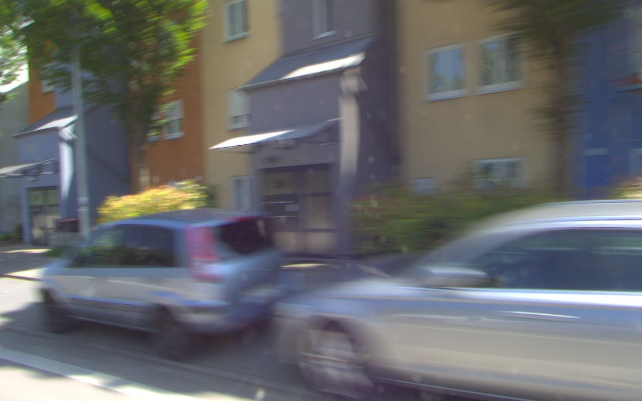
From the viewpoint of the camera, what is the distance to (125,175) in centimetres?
1882

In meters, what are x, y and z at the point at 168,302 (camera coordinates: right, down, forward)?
(-1.60, 1.03, 5.14)

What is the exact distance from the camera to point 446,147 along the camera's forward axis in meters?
11.9

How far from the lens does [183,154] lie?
17.2 meters

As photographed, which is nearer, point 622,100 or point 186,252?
point 186,252

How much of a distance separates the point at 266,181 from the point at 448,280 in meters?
9.12

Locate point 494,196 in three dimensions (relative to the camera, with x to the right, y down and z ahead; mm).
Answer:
(2676, -61, 7492)

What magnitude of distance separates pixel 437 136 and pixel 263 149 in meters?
4.26

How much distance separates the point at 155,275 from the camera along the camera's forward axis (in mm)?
5313

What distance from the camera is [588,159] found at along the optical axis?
10170mm

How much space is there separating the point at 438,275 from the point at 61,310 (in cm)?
540

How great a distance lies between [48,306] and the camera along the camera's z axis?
673 centimetres

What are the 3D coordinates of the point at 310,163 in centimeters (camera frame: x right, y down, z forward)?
(-25, -80, 1112)

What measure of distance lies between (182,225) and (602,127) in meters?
8.86

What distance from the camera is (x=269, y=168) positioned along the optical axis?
1178 centimetres

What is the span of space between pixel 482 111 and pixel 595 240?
8.76 m

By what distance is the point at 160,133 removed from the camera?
17.8 metres

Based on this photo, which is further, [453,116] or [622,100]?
[453,116]

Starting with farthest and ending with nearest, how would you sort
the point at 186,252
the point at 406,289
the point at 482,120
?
the point at 482,120, the point at 186,252, the point at 406,289

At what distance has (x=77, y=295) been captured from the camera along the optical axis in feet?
20.5

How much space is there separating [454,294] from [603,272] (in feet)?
3.16

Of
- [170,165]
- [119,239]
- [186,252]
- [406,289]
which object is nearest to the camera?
[406,289]

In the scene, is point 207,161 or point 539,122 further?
point 207,161
